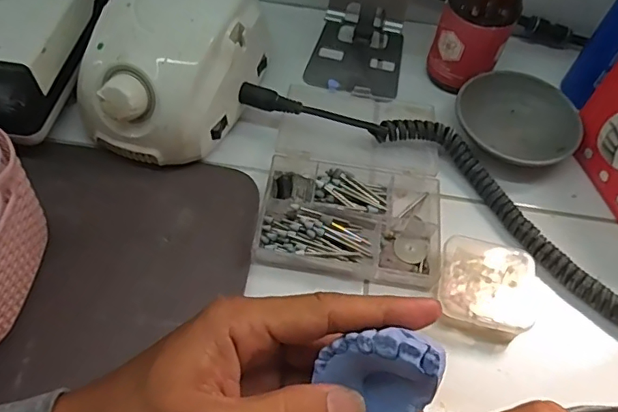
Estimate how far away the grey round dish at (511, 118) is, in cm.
39.0
